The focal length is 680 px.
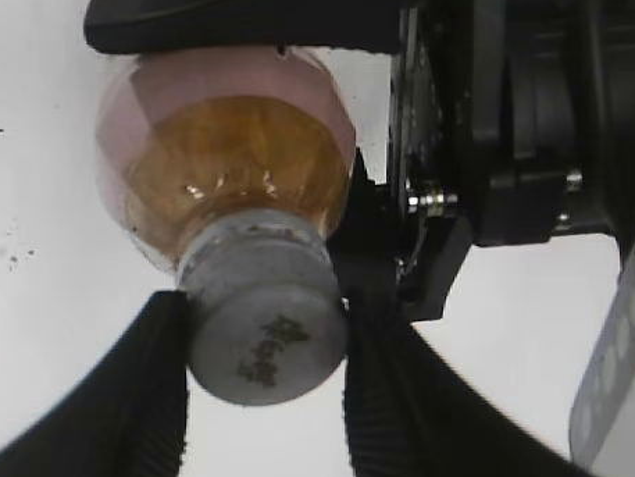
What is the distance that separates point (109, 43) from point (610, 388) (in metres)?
0.125

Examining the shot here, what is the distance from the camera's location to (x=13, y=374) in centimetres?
39.5

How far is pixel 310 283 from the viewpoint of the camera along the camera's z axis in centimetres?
11.2

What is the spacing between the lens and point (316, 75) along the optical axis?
0.508ft

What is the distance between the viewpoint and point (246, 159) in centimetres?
13.7

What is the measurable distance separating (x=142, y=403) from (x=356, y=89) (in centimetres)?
27.9

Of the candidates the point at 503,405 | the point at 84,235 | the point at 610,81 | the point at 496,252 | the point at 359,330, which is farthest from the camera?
the point at 503,405

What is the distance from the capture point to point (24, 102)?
0.993ft

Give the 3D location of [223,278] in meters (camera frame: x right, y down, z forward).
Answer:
(-0.016, 0.007, 0.112)

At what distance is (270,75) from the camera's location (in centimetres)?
14.5

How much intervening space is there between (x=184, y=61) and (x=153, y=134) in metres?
0.019

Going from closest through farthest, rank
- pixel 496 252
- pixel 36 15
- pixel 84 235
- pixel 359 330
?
pixel 359 330 < pixel 36 15 < pixel 84 235 < pixel 496 252

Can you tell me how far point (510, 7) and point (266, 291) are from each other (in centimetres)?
9.1

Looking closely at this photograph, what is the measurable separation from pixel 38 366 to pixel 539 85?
13.45 inches

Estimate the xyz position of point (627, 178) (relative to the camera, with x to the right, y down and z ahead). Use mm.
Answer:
(67, -13, 152)

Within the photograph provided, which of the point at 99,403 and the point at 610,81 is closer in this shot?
the point at 99,403

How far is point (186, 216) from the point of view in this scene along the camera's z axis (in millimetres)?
136

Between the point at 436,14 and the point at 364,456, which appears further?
the point at 436,14

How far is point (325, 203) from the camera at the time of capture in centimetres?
15.0

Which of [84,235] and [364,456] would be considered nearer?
[364,456]

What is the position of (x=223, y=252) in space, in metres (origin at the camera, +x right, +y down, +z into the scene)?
(-0.016, 0.002, 0.116)

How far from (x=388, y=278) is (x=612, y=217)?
6.4 cm

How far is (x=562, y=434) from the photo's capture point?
22.76 inches
